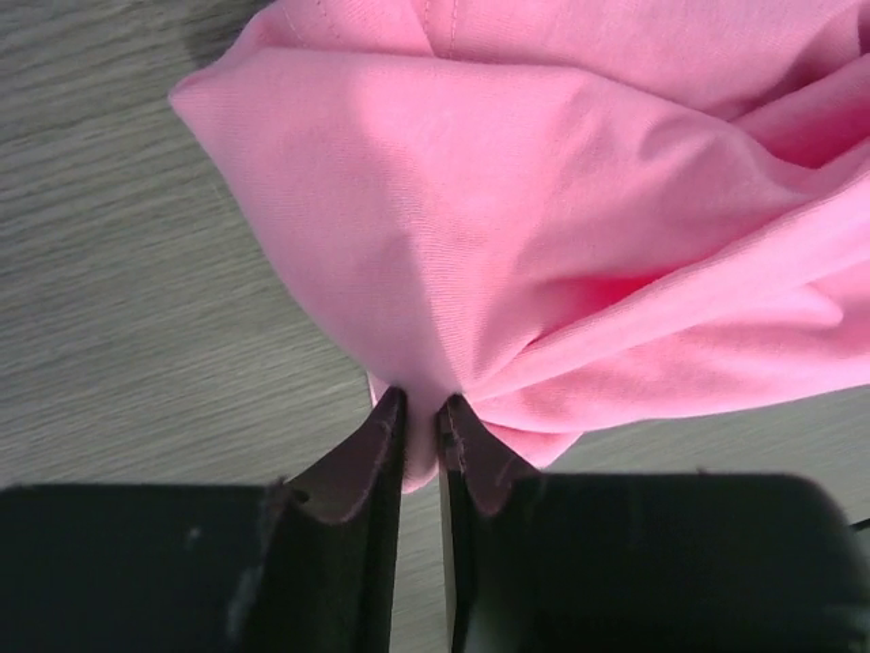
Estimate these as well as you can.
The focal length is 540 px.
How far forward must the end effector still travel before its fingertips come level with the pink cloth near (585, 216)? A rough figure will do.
3 cm
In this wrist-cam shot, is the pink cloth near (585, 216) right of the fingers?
Yep
